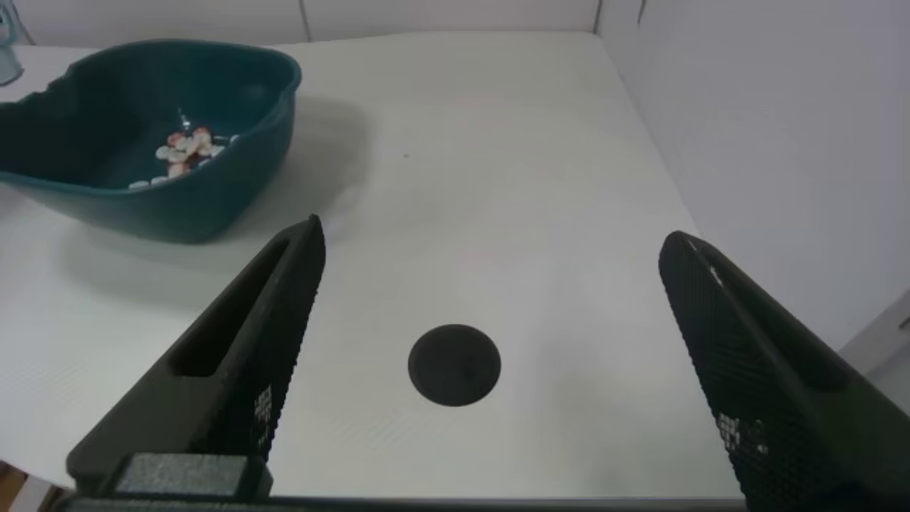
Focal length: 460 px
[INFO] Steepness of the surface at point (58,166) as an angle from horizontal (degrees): 71
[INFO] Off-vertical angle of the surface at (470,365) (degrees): 89
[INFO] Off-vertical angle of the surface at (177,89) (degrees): 17
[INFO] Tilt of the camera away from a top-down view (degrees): 42
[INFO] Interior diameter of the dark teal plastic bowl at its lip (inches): 8
